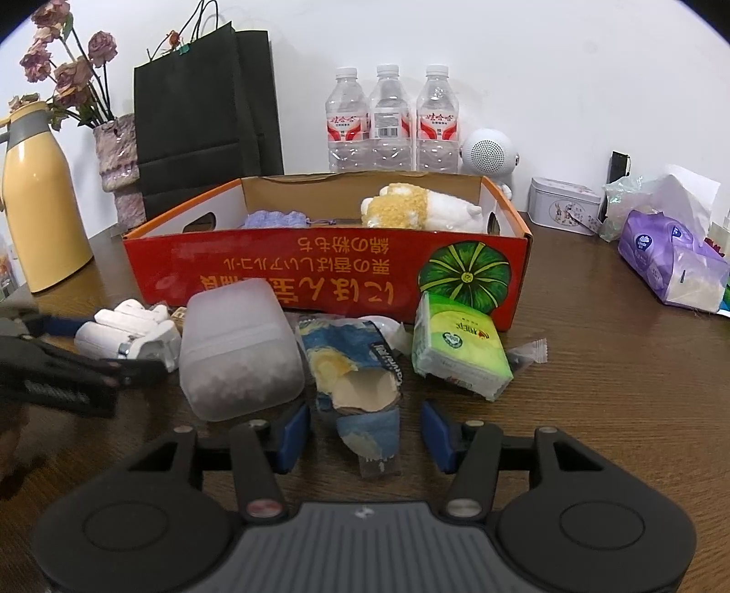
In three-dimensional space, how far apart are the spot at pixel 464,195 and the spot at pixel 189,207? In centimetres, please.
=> 31.9 centimetres
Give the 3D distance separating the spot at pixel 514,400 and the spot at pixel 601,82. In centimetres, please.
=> 52.7 centimetres
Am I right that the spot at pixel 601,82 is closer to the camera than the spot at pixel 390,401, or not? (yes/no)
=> no
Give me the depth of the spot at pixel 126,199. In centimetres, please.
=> 51.7 centimetres
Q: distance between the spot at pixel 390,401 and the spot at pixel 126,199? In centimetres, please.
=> 68.6 centimetres
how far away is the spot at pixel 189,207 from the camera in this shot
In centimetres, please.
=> 32.3 centimetres
